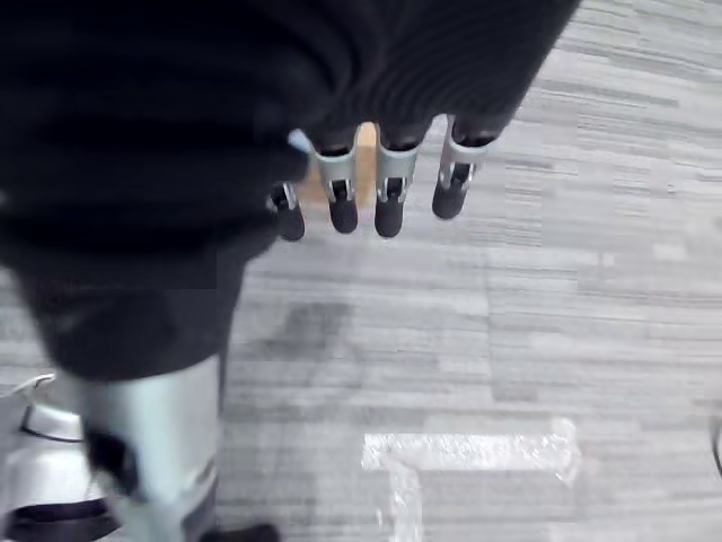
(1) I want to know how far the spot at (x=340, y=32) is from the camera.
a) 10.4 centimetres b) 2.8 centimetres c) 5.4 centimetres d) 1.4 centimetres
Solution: c
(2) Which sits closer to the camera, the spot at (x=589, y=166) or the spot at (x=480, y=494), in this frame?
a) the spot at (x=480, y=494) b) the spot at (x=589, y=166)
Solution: a
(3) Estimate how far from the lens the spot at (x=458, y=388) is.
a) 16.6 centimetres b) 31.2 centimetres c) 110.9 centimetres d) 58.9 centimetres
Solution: d
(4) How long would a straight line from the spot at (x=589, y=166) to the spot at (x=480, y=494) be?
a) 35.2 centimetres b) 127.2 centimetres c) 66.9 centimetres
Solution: c
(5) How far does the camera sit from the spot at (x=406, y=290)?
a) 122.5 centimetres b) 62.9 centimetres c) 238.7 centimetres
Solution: b
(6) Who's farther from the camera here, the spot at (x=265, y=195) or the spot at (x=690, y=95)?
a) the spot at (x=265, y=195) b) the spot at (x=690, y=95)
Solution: b
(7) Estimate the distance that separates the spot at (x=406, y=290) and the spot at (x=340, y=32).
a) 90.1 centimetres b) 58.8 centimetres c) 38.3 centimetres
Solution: b
